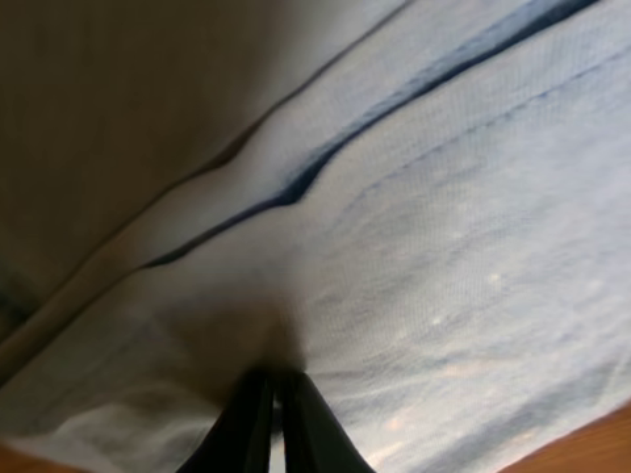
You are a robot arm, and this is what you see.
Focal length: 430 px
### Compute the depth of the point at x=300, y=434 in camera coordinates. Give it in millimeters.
74 millimeters

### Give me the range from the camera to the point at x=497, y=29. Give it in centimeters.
6.4 centimeters

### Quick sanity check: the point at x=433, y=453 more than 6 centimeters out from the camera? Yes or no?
Yes

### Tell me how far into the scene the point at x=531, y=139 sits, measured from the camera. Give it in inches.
3.0 inches

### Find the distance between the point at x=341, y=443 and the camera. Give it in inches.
2.5 inches

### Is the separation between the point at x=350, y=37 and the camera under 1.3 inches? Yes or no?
No

